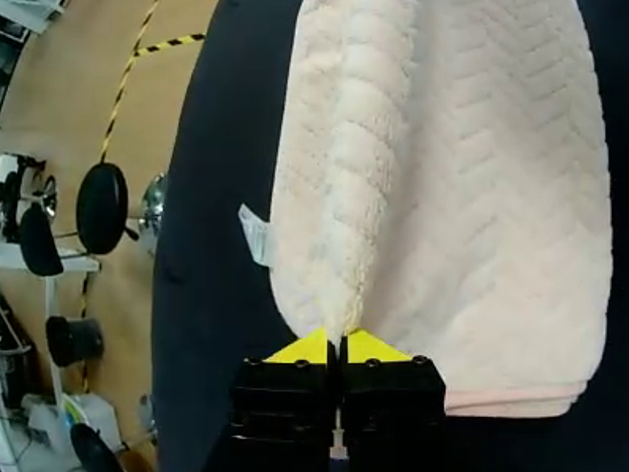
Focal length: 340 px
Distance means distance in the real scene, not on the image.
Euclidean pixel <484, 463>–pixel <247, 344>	19.8 centimetres
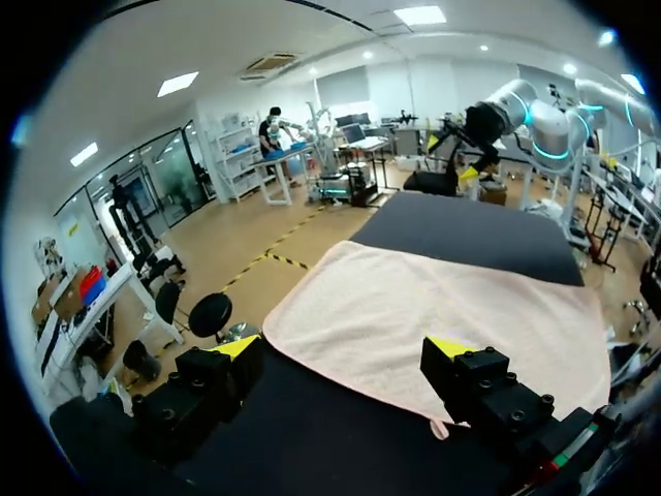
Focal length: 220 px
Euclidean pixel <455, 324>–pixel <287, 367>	29.7 centimetres
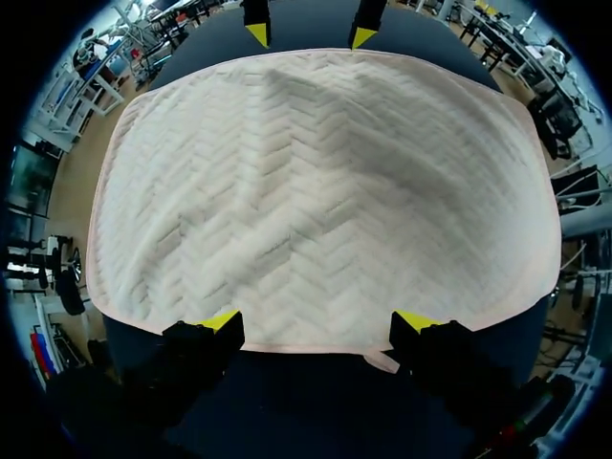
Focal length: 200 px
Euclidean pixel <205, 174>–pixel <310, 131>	9.9 centimetres
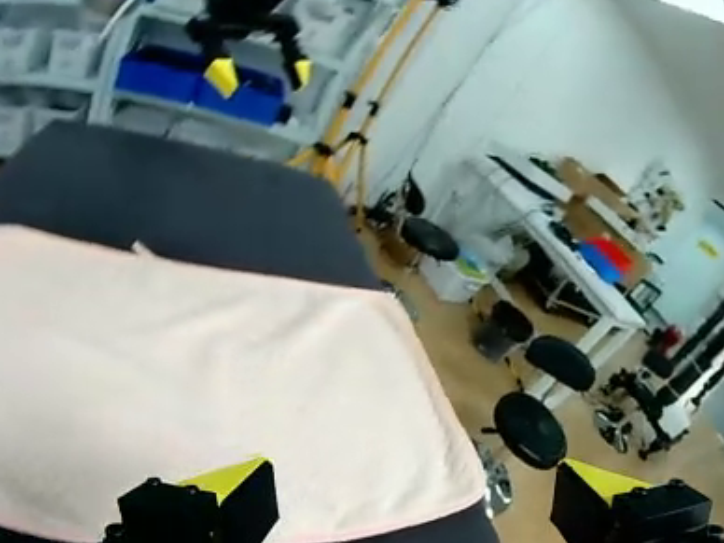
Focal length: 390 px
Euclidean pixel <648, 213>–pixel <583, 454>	294.2 centimetres
